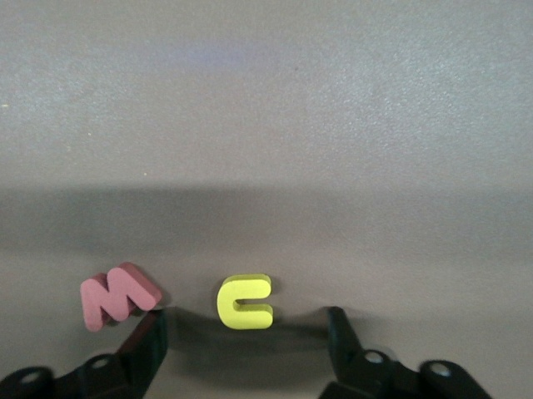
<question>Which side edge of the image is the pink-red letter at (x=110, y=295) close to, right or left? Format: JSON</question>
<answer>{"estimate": "left"}</answer>
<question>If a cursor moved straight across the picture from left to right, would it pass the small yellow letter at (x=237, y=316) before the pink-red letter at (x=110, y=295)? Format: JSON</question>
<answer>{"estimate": "no"}</answer>
